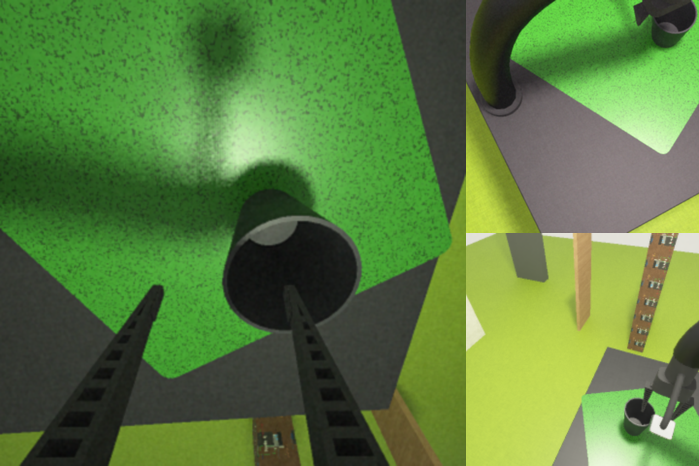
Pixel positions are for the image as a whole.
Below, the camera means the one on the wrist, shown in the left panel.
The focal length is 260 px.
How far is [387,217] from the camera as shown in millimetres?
267

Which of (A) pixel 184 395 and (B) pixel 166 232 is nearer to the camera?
(B) pixel 166 232

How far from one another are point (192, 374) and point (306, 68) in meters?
0.38

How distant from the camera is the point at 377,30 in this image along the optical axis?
202 mm

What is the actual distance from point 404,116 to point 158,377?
42.2 centimetres

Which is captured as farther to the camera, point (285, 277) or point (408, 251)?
point (408, 251)

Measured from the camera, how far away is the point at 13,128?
23.3 centimetres

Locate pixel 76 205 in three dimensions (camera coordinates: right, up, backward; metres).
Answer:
(-0.153, 0.026, -0.261)

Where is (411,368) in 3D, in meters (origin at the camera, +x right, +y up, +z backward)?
(1.148, -0.870, -1.609)

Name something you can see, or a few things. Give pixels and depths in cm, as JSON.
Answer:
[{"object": "cup", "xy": [287, 262], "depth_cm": 24.4}]

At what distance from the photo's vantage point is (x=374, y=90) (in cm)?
21.9

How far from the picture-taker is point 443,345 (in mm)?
1527

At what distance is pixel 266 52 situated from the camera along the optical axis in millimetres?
208

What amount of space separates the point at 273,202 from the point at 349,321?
22.5cm

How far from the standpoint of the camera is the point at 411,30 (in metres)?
0.20

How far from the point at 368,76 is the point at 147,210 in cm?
23.4

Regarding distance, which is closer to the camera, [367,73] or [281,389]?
[367,73]

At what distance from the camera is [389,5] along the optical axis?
0.639ft
